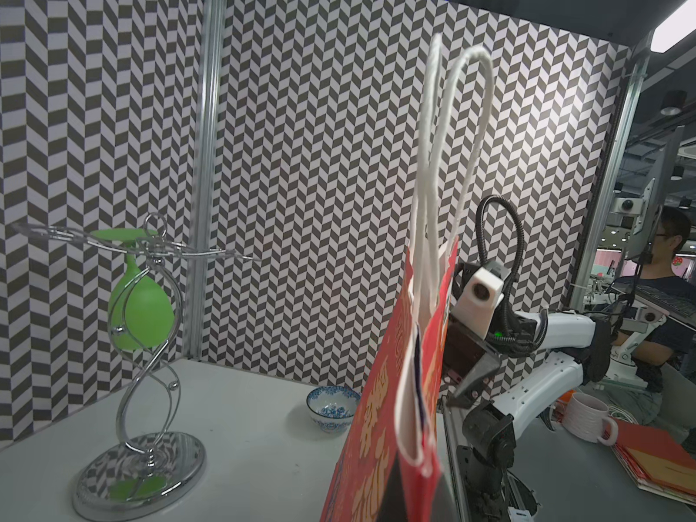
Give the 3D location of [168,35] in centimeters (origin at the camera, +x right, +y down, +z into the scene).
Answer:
(-35.3, -42.8, 71.3)

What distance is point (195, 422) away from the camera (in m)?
0.610

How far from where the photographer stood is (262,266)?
86.0 centimetres

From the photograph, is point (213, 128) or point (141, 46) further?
point (213, 128)

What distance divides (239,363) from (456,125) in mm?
857

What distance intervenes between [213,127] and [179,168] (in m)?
0.130

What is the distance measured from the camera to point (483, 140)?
71.3cm

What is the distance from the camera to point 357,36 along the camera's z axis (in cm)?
75.2

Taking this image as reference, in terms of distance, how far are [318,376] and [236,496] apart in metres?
0.410

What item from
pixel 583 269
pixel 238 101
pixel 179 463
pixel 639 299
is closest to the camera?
pixel 179 463

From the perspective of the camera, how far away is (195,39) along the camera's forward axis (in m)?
0.783

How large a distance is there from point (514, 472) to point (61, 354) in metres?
0.868

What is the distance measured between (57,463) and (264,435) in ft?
0.931

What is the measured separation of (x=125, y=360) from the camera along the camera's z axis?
2.393 ft

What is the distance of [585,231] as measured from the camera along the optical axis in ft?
2.171

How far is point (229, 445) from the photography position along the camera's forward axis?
1.820ft

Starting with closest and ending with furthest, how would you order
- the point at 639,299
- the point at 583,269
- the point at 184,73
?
the point at 639,299, the point at 583,269, the point at 184,73

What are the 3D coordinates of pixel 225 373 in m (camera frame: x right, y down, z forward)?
(-0.295, 0.270, 0.783)

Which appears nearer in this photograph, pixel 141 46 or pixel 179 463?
pixel 179 463

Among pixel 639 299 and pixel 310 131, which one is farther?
pixel 310 131

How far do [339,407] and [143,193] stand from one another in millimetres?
596

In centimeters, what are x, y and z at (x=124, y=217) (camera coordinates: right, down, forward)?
(-43.3, -7.6, 68.5)

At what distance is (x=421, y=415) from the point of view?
73 millimetres
